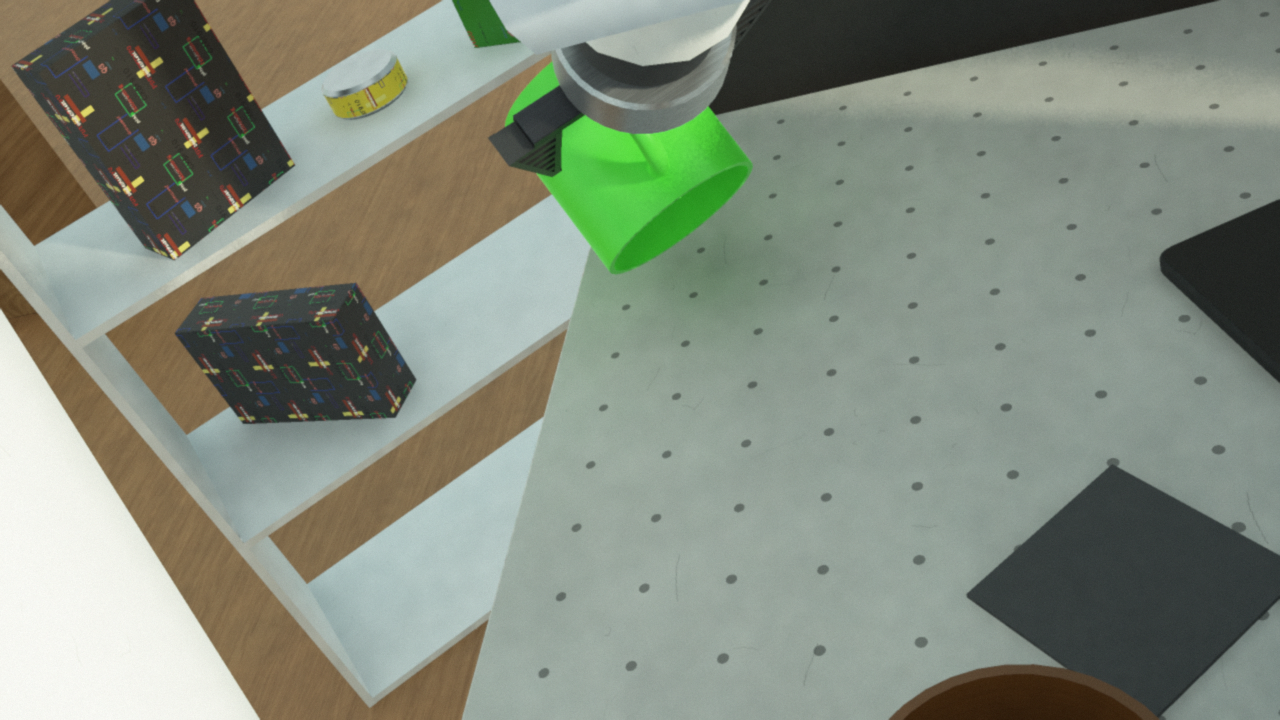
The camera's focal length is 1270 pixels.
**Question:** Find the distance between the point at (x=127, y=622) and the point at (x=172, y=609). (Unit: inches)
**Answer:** 0.6 inches.

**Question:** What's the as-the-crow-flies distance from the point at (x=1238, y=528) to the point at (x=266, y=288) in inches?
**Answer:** 83.8 inches.

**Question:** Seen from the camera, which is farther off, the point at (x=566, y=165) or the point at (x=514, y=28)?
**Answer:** The point at (x=566, y=165).

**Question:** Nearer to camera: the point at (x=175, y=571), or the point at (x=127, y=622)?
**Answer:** The point at (x=127, y=622).

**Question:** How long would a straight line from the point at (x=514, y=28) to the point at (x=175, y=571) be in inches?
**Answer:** 64.3 inches.

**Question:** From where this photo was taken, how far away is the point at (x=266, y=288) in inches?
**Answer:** 93.3 inches.

